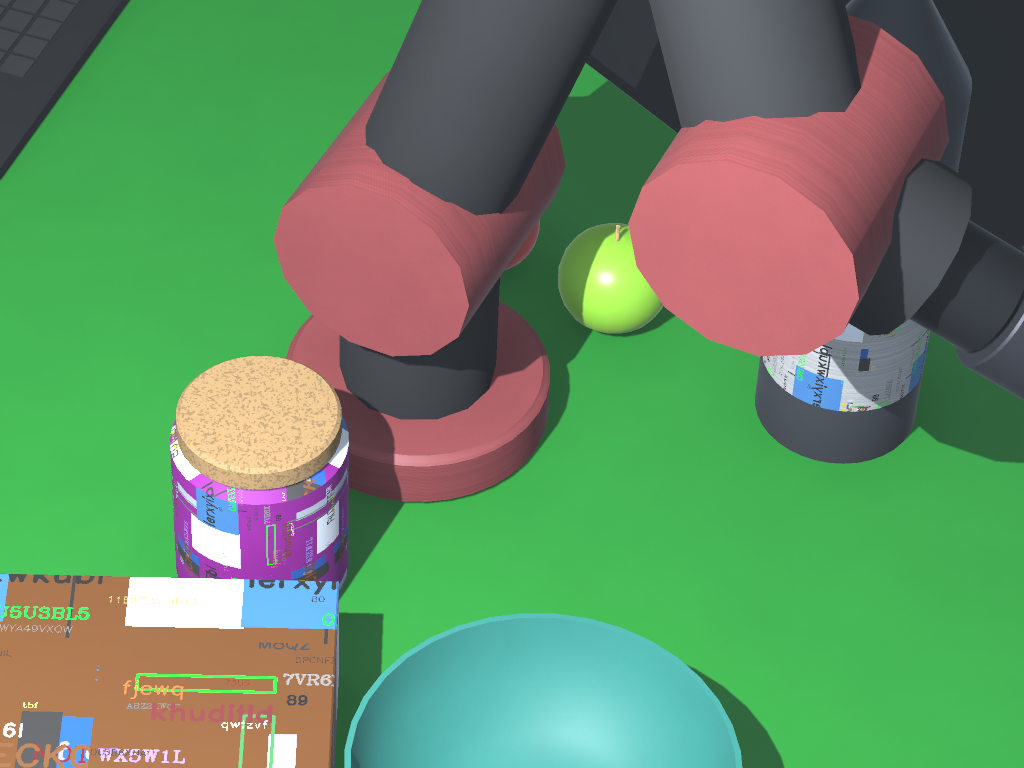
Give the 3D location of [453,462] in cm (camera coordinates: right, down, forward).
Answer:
(-3.1, 4.1, 174.7)

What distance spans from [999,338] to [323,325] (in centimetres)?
43.6

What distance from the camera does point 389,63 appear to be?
202.4 centimetres

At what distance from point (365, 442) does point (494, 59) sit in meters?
0.27

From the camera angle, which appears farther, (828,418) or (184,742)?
(828,418)

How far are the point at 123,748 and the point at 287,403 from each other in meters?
0.20

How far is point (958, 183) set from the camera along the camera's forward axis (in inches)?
59.12

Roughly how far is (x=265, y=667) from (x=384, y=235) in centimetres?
22.3

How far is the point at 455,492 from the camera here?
1763 millimetres

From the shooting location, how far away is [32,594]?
1.62 m

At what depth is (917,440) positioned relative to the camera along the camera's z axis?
1814 mm

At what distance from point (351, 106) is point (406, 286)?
0.35m

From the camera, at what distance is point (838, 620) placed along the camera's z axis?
172.0 centimetres

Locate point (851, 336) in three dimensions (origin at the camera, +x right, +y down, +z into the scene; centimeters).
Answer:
(17.6, -2.5, 173.2)

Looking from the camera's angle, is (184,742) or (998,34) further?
(998,34)

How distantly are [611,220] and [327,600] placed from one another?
1.298ft

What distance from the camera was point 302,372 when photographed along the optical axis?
1666 millimetres

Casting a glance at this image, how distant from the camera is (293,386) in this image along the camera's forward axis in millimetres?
1658

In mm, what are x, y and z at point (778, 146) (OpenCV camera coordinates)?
(115, -102, 1439)

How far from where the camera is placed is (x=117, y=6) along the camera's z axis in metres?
2.04

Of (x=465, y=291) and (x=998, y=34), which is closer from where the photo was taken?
(x=465, y=291)
